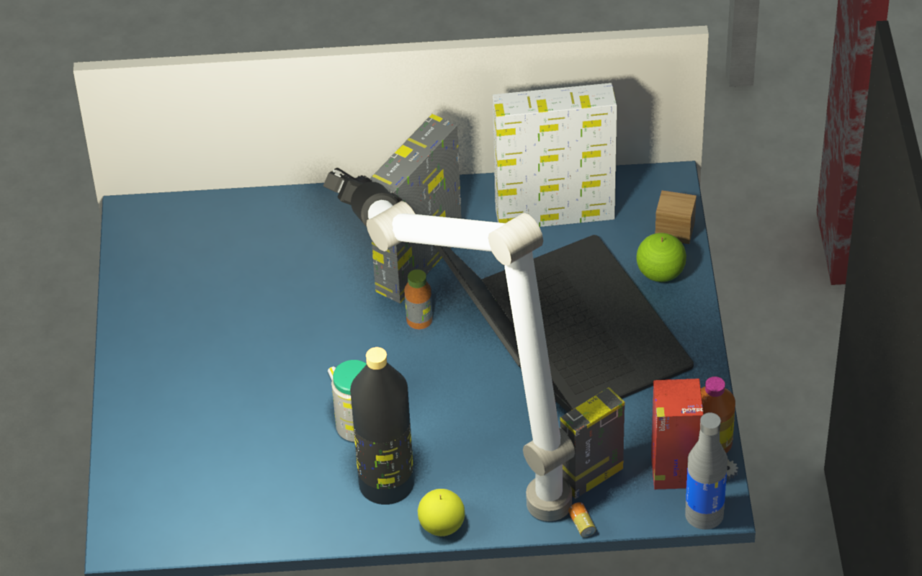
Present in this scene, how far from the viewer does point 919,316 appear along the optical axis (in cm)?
426.5

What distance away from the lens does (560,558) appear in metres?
5.267

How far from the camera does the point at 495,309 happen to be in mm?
4335

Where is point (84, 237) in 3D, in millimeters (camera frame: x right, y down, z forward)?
(-831, -110, 5888)

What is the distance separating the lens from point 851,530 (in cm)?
508.5

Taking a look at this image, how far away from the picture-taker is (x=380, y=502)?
4195mm

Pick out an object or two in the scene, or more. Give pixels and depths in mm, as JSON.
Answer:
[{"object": "bottle", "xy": [382, 430], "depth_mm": 4061}]

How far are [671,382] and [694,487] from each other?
0.540ft

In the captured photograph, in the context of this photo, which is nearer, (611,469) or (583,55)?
(611,469)

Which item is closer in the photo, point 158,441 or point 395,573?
point 158,441

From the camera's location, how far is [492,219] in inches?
181.33

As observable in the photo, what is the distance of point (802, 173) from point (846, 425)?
3.347 feet

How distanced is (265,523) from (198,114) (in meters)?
0.767

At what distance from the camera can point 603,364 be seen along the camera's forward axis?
14.312 ft

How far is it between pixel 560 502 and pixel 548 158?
63.9 centimetres

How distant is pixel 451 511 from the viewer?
411.1 centimetres

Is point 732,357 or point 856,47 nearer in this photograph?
point 856,47

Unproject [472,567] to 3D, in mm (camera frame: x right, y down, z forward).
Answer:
(22, 551, 5258)
